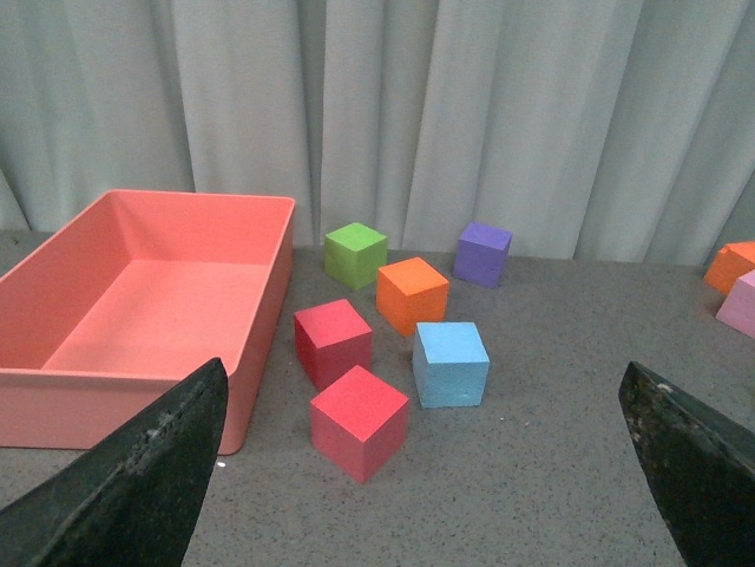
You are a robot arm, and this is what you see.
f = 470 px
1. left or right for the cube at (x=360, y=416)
Left.
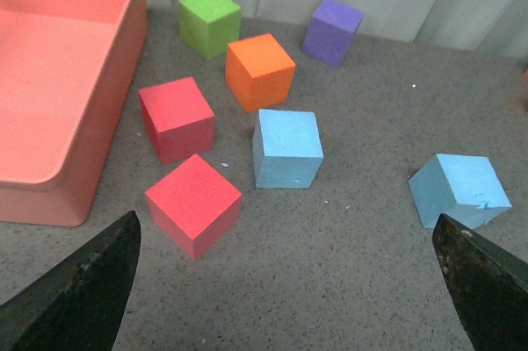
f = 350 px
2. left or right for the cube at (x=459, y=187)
Right.
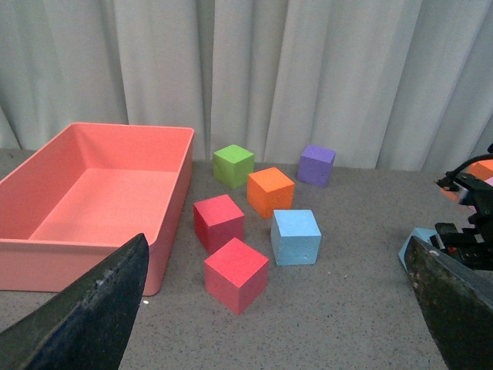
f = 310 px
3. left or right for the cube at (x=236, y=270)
Left.
